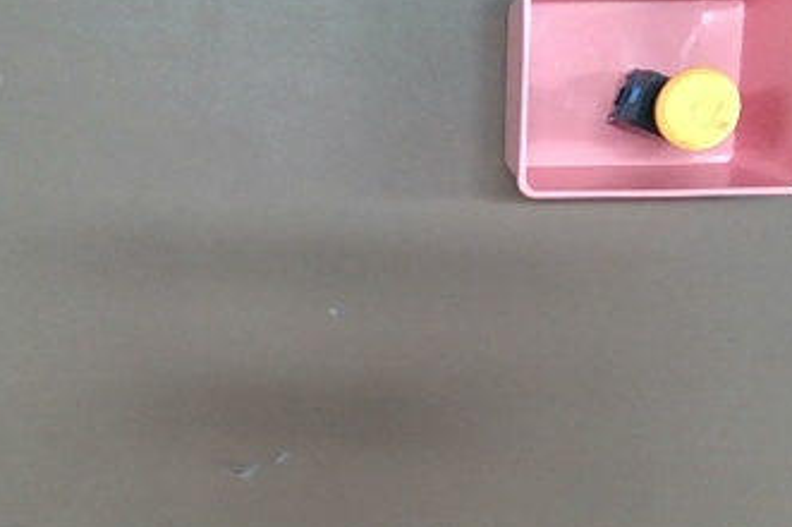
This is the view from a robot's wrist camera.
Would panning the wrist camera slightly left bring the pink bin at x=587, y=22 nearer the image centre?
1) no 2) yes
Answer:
1
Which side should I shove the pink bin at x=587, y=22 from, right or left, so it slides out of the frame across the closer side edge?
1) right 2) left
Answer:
2
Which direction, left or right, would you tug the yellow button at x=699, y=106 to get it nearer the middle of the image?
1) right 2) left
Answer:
2
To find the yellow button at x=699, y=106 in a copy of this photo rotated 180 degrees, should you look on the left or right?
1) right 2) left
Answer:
2
